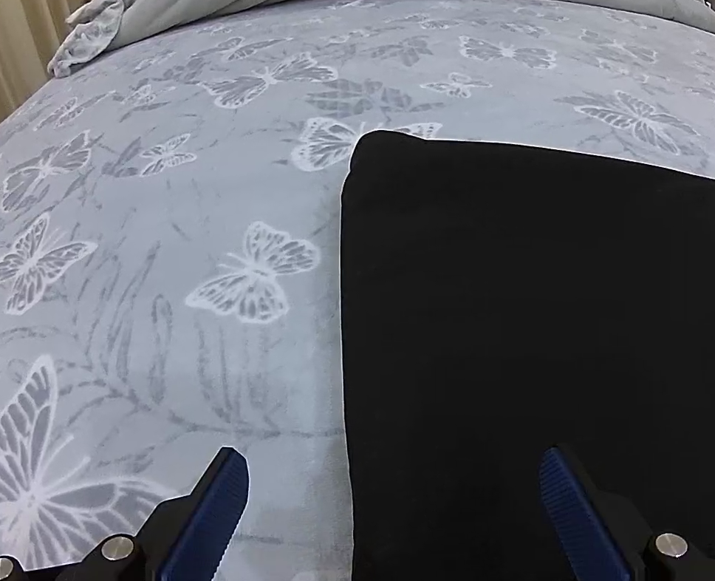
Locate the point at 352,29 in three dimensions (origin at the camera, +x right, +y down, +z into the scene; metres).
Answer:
(-0.014, -0.390, 0.604)

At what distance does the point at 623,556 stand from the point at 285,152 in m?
0.33

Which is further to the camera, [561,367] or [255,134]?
[255,134]

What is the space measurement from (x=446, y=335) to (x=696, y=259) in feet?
0.46

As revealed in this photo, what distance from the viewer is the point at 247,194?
0.30 m

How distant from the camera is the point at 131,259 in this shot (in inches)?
10.51

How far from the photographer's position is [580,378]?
0.502 feet

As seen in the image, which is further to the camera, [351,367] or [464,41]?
[464,41]

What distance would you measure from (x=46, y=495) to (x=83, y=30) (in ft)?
3.15

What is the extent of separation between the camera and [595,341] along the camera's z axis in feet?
0.53

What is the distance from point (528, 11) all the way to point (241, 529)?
91.1 cm

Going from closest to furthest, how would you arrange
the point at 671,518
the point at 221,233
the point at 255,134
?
the point at 671,518, the point at 221,233, the point at 255,134

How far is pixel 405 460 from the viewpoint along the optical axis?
0.467 ft

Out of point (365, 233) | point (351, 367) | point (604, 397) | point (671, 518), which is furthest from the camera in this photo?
point (365, 233)

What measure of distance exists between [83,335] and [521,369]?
22.7 cm

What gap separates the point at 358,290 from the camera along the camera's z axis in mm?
199

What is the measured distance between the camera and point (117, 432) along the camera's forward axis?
18.2 cm

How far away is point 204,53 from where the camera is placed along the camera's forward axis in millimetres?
604

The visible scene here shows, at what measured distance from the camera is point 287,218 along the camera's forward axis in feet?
0.91

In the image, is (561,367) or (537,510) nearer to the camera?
(537,510)

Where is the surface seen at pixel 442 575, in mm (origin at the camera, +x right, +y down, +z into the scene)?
(24, 83, 114)

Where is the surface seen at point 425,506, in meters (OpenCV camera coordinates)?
(0.020, 0.067, 0.130)

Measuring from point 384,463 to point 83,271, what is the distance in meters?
0.24
